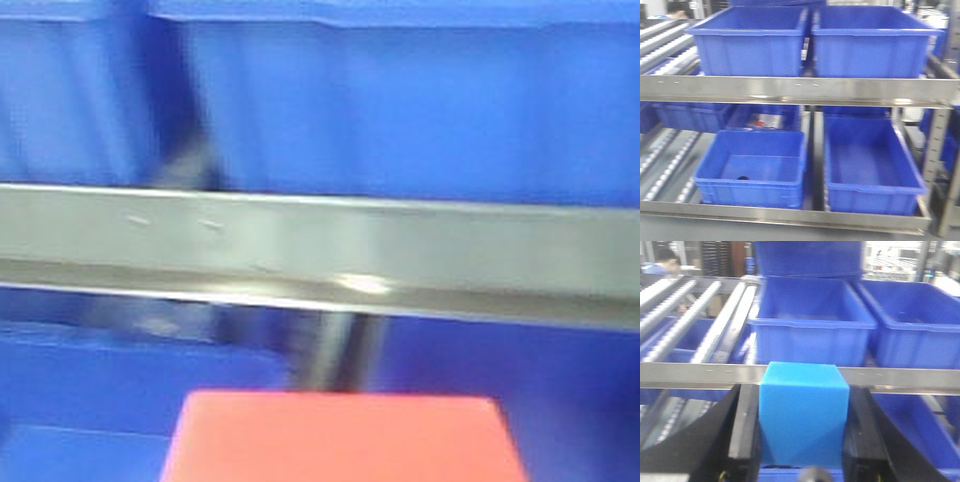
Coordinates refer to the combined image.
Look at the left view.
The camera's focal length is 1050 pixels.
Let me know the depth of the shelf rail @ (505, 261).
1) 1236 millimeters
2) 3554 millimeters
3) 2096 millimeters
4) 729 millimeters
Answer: 4
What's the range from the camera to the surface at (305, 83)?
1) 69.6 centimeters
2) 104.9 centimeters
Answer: 1
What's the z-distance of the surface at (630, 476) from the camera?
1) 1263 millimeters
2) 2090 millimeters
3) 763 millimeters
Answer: 1
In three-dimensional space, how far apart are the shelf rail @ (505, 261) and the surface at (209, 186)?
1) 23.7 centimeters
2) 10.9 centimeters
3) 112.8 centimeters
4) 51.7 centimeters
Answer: 1
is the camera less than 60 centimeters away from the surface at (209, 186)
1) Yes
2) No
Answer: 2
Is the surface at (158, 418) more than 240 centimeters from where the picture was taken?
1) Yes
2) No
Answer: 2
